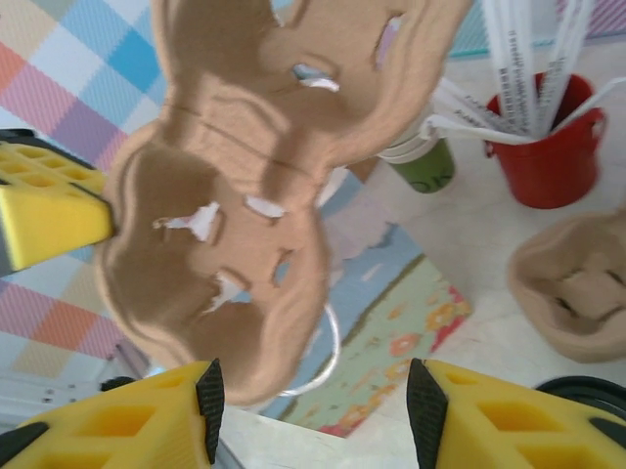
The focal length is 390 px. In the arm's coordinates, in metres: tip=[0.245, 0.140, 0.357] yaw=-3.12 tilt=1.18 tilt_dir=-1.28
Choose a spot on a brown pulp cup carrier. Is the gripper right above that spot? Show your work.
Brown pulp cup carrier: at (568, 271)
Spot straight below the gripper: below the picture
Offset right in the picture ~ 0.082 m
Offset up in the picture ~ 0.153 m
Picture right, in the arm's axes = (cos(yaw), sin(yaw)) = (cos(-3.12), sin(-3.12)) = (-1.000, -0.022)
Picture up, in the arm's axes = (-sin(yaw), cos(yaw)) = (0.022, -1.000)
Move = offset right * picture right + offset up * picture up = 0.082 * (-1.000, -0.022) + 0.153 * (0.022, -1.000) = (-0.079, -0.155) m
New position = tip + move = (0.245, 0.140) + (-0.079, -0.155) = (0.166, -0.015) m
Distance to move = sqrt((-0.079)**2 + (-0.155)**2) = 0.174 m
Lined up (within 0.02 m)? 0.174 >= 0.02, so no
